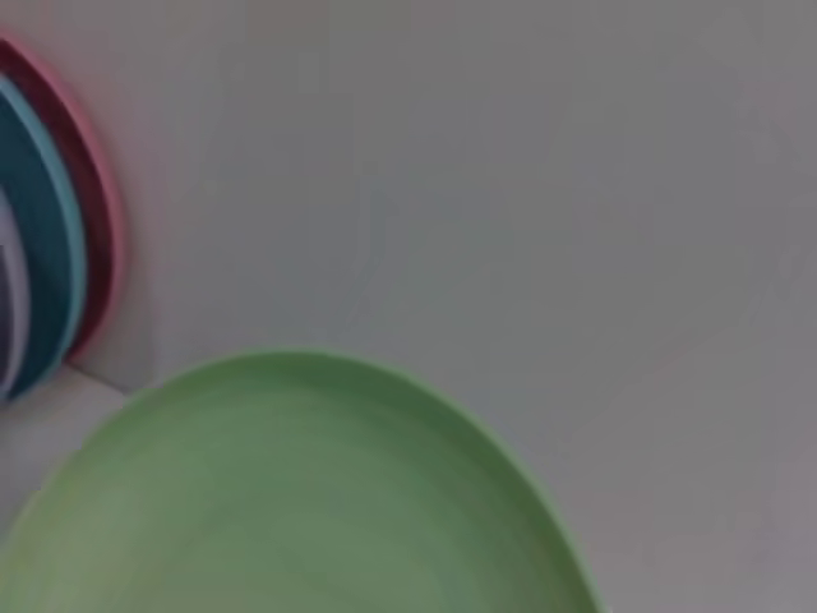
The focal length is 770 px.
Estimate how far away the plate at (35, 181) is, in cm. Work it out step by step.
Physical span ~ 12.3 cm
Opposite edges: (37, 117), (50, 374)
Span in the image = sqrt((50 - 37)**2 + (374 - 117)**2) = 257 px
Distance = focal length * physical span / span in the image = 770 * 12.3 / 257 = 36.9 cm
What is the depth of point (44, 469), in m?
0.404
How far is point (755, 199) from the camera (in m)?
0.324
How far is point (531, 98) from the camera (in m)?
0.326
